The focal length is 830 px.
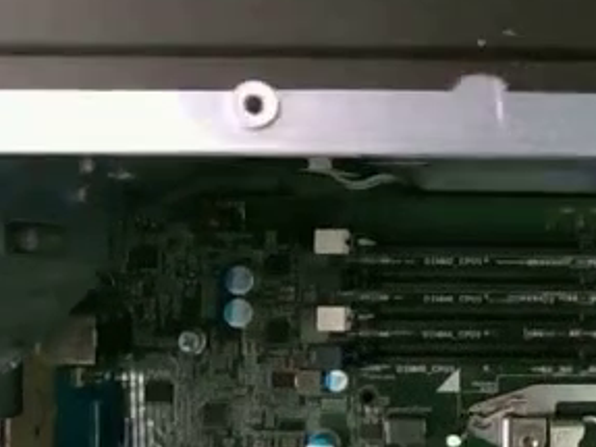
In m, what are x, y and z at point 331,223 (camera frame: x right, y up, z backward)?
(0.010, 0.000, -0.232)

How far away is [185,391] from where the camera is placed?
0.779 ft

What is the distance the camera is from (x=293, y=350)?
9.18 inches

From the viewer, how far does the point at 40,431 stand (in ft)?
0.726

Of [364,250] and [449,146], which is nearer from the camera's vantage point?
[449,146]

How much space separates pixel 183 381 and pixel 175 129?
0.161 meters

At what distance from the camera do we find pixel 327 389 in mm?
230

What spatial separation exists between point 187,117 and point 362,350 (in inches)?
5.92

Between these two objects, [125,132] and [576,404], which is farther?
[576,404]

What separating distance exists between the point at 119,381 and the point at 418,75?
178 millimetres

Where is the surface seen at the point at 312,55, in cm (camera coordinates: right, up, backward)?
(0.2, 1.7, -8.4)

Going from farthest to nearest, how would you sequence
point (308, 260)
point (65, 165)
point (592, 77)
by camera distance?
point (308, 260), point (65, 165), point (592, 77)

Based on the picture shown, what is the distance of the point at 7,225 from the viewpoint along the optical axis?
0.151m

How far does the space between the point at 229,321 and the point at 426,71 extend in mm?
154

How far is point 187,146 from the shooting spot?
8.7 cm

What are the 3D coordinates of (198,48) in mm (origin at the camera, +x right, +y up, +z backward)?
(-10, 17, -86)

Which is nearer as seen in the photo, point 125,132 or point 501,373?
point 125,132

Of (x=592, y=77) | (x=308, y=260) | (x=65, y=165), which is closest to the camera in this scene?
(x=592, y=77)

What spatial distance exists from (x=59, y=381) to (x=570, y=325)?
139 mm

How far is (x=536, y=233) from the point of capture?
0.734 feet

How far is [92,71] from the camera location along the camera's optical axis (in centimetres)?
8.8

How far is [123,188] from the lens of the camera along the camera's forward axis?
7.65 inches

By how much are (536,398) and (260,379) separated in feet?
0.254
